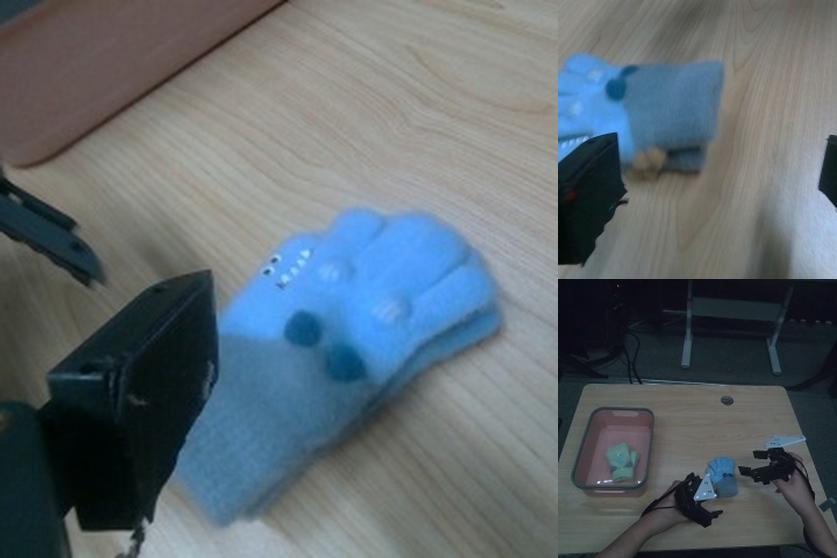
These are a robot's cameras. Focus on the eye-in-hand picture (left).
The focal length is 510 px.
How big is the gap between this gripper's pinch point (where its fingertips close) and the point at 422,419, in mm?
81

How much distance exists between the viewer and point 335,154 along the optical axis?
25.7 cm

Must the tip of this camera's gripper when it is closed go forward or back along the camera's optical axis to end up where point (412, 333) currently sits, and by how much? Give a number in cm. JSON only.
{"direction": "forward", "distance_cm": 6.8}

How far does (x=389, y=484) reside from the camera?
0.166m

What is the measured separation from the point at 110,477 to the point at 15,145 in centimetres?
29.3

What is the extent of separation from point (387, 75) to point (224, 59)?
0.376 feet

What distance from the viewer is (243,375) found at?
18.1 cm

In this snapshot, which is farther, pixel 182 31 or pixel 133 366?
pixel 182 31

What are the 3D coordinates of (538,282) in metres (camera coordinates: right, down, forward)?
(0.101, 0.001, 0.185)

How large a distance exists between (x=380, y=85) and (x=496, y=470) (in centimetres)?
21.0

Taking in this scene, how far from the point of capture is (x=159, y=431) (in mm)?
79

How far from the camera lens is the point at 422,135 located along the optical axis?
0.246 meters

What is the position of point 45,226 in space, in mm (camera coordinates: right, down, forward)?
(-73, -17, 174)

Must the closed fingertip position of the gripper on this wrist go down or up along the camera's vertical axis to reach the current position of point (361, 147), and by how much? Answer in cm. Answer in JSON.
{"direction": "up", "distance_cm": 7.4}

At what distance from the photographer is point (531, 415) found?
161 millimetres

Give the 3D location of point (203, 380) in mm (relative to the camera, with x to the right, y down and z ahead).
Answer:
(-13, 18, 95)

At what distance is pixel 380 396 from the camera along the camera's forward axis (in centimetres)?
17.4

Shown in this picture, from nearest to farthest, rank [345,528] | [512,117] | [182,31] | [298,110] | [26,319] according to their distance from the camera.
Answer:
[345,528] → [512,117] → [26,319] → [298,110] → [182,31]

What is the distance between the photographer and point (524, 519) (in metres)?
0.146

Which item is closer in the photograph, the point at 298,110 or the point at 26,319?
the point at 26,319

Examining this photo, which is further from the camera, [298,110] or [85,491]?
[298,110]

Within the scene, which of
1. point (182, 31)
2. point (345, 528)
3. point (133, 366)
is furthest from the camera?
point (182, 31)

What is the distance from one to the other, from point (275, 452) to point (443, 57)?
0.231 meters

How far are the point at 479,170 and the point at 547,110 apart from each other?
0.050 meters

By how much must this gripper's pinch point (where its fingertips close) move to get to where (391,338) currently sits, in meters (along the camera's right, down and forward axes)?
(0.014, 0.015, 0.070)

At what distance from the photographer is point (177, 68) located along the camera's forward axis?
1.110ft

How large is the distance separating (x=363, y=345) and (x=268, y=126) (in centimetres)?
15.6
